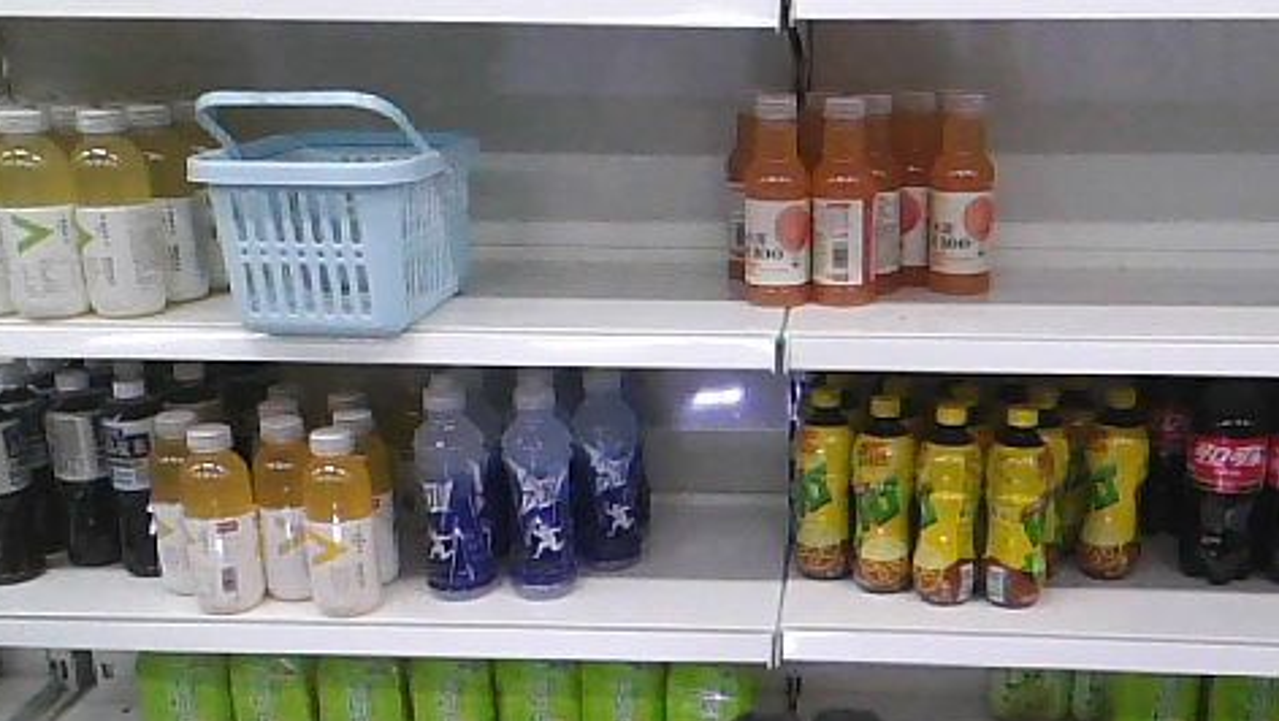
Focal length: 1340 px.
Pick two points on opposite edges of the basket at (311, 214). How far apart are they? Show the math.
Real size ~ 24.0 cm
Endpoints: (215, 214), (467, 214)
Size in pixels = 467 - 215 = 252 px
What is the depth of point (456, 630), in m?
1.324
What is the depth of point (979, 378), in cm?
134.8
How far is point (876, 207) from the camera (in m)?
1.305
